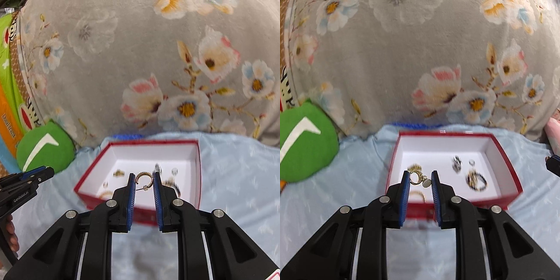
Guess how far pixel x=231, y=99 is from the lens. Report lengths in millimetres. Answer in JSON.
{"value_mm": 395}
what is distance of pixel x=106, y=119 to the camera
Report lengths in millimetres. Answer in JSON.
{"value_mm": 580}
Tell me which of pixel x=176, y=204 and pixel x=242, y=145 sits nearer to the lens. Answer in JSON.
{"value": "pixel x=176, y=204"}
Depth estimate for pixel x=95, y=184, please. Report lengths in millimetres. Answer in JSON.
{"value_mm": 412}
I'd like to know the distance between pixel x=231, y=99 and pixel x=242, y=145. Report lengths in millimetres. Answer in JSON.
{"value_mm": 178}
How far into the scene is pixel x=143, y=94, counting from the camera (millimetres)? Answer in JSON.
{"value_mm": 469}
